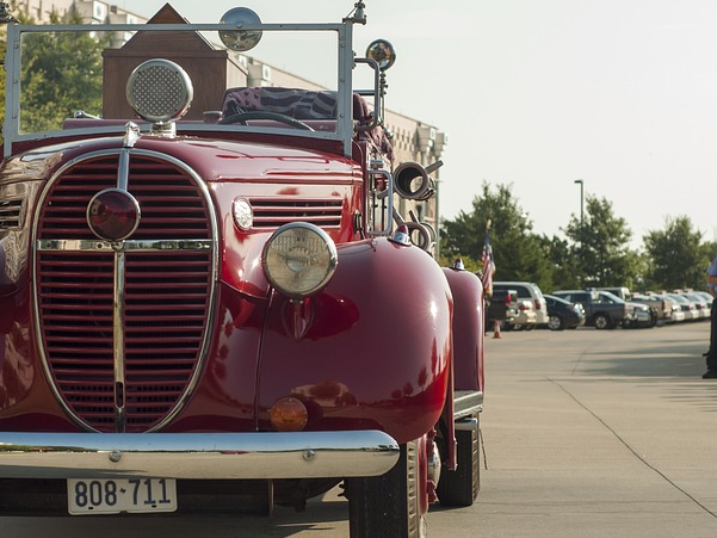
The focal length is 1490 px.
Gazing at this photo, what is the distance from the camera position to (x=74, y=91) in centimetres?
1062

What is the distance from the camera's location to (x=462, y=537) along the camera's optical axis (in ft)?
23.5

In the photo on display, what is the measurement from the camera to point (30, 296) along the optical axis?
5236 millimetres

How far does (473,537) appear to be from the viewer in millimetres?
7172

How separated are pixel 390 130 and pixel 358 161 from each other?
108 cm

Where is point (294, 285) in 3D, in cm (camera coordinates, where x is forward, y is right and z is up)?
(515, -22, -6)

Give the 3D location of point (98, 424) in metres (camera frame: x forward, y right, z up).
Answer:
(5.17, -0.90, -0.54)

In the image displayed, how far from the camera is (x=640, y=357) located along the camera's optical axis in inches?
1093

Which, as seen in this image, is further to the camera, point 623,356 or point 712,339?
point 623,356

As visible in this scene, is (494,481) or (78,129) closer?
(78,129)

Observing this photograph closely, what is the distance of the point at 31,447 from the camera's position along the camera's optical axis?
479 centimetres

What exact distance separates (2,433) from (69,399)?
0.37 m

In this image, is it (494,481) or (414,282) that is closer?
(414,282)

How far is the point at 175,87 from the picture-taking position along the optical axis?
631cm

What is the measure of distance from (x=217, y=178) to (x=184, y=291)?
1.56 ft

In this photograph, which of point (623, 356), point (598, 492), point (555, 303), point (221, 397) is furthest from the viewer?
point (555, 303)

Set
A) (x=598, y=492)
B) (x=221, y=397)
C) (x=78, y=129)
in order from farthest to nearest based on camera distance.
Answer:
1. (x=598, y=492)
2. (x=78, y=129)
3. (x=221, y=397)

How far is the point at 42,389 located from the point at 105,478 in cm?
53

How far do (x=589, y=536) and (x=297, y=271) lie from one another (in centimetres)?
275

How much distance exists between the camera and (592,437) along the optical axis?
478 inches

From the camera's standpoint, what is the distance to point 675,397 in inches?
667

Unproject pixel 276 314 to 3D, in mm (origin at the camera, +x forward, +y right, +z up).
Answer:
(5226, -288, -159)

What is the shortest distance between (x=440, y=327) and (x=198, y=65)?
9.26 ft
